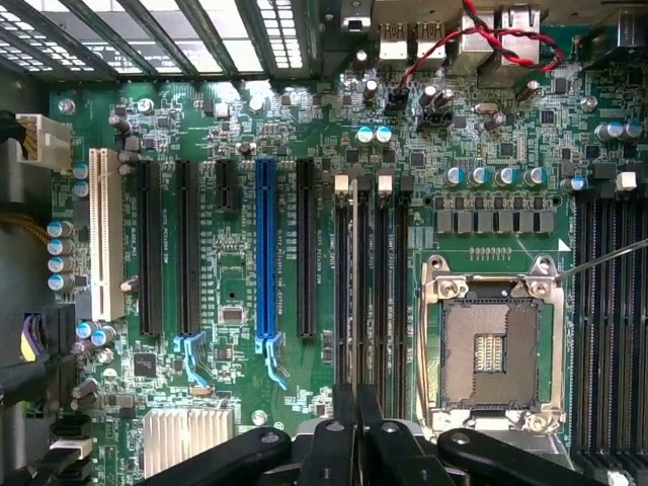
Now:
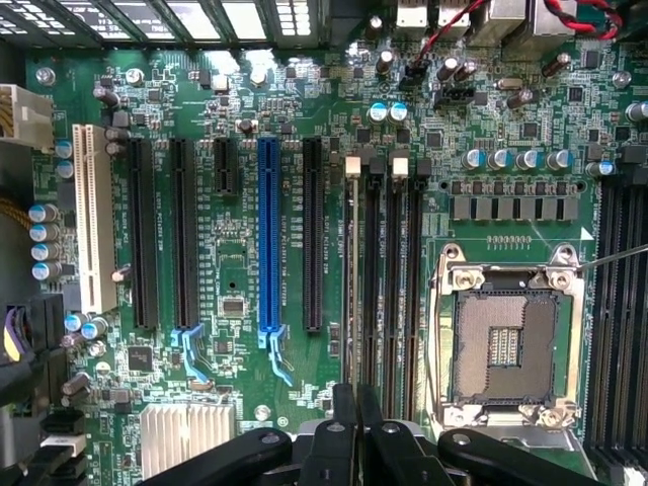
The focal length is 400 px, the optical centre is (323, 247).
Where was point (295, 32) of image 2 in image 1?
[288, 65]
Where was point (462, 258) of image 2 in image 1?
[446, 269]
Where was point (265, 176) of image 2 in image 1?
[262, 194]
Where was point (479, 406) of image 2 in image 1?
[467, 411]
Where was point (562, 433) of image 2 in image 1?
[547, 438]
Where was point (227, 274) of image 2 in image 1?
[227, 285]
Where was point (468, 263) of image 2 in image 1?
[452, 273]
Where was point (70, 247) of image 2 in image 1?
[83, 260]
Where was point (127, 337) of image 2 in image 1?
[133, 345]
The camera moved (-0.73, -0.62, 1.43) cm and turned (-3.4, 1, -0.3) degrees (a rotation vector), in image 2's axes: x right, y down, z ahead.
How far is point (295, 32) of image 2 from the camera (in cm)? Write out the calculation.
Match in image 1: (288, 65)
Lens distortion: small
Corrected for the turn = (288, 65) rotated by (3.4, -1, 0.3) degrees = (281, 35)
Shift in x = 281 - 295 = -14 px
Pixels from centre = 281 - 323 = -42 px
Depth = (focal length × move right - pixels from centre × move ahead) / shift = (400 × (-0.73) - (-42) × 1.43) / (-14) = (-292 - (-60.06)) / (-14) = -231.94 / (-14) = 16.6 cm
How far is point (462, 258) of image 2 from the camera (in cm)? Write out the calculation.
Match in image 1: (446, 269)
Lens distortion: small
Corrected for the turn = (446, 269) rotated by (3.4, -1, 0.3) degrees = (438, 246)
Shift in x = 438 - 462 = -24 px
Pixels from centre = 438 - 323 = 115 px
Depth = (focal length × move right - pixels from centre × move ahead) / shift = (400 × (-0.73) - 115 × 1.43) / (-24) = (-292 - 164.45) / (-24) = -456.45 / (-24) = 19.0 cm
